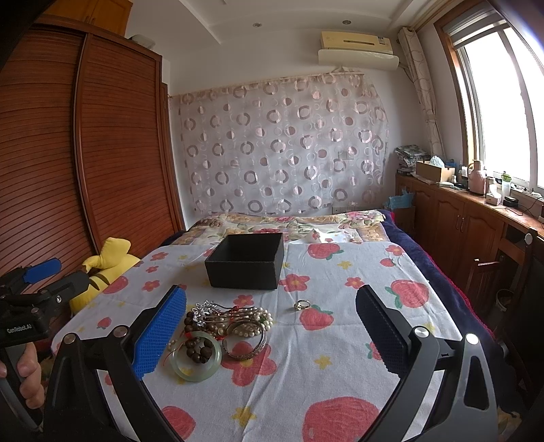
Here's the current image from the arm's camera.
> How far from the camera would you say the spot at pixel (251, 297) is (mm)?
343
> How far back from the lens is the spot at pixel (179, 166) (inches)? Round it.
88
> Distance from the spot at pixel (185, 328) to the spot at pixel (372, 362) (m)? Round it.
0.25
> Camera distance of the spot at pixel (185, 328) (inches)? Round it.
10
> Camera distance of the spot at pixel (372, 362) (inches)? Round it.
7
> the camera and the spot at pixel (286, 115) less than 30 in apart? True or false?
False
